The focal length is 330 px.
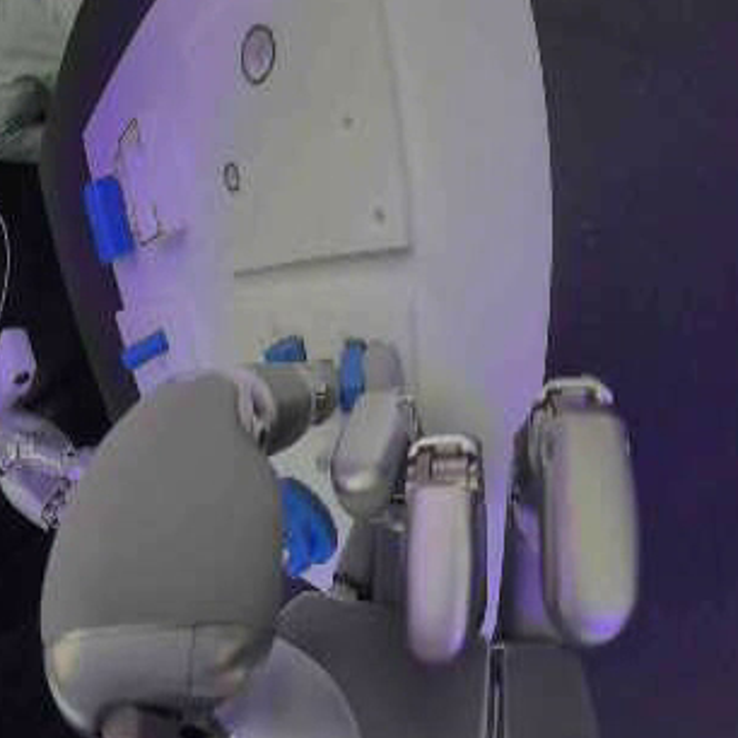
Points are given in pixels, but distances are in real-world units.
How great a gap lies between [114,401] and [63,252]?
23.5 cm

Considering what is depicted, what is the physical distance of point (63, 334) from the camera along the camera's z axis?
65.0cm

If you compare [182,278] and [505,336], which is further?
[182,278]

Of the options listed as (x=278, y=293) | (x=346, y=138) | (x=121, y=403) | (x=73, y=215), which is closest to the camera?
(x=346, y=138)

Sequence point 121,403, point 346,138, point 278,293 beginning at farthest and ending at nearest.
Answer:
1. point 121,403
2. point 278,293
3. point 346,138

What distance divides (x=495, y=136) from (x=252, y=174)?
0.106 meters

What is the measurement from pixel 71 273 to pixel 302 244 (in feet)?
1.745

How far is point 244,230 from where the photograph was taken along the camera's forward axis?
0.500 ft

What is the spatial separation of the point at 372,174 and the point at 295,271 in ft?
0.187

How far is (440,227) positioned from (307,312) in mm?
70

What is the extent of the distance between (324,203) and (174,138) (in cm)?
11.8

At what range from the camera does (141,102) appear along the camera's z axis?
0.539 ft

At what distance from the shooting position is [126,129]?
15.3 centimetres

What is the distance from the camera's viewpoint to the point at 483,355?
0.404ft

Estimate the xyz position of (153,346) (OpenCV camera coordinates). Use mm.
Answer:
(-166, -17, 215)

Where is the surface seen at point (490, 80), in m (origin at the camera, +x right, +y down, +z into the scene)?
(0.043, -0.076, 0.090)

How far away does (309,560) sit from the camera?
0.704 ft

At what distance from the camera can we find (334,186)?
4.84 inches

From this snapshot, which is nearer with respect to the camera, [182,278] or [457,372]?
[457,372]

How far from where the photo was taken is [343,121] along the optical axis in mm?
112

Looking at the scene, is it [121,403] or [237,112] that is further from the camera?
[121,403]

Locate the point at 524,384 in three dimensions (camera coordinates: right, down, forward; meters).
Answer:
(0.060, 0.004, 0.118)

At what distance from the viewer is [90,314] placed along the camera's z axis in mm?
383
